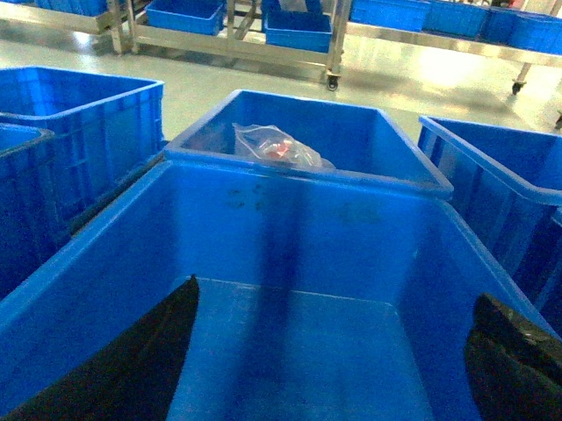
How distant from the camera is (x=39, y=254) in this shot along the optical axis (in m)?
0.426

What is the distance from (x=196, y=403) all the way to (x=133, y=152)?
551mm

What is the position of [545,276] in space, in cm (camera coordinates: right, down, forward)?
(30.6, 6.9, 41.8)

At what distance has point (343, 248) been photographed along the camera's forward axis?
0.430 meters

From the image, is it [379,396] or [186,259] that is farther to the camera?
[186,259]

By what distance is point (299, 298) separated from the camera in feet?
1.479

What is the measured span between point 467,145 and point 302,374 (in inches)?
18.43

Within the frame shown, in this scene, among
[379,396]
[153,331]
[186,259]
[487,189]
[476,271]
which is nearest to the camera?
[153,331]

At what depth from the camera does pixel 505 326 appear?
3.32 inches

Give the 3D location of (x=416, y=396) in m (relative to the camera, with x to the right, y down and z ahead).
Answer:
(0.129, 0.178, 0.354)

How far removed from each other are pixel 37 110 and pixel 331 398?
923 millimetres

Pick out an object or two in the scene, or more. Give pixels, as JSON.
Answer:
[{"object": "clear plastic bag", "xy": [277, 145]}]

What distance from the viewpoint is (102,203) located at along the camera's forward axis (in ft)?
1.985

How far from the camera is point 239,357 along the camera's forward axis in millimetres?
369

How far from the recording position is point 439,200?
15.87 inches

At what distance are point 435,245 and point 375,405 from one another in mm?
175

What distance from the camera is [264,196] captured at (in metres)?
0.404

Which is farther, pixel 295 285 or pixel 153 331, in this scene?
pixel 295 285
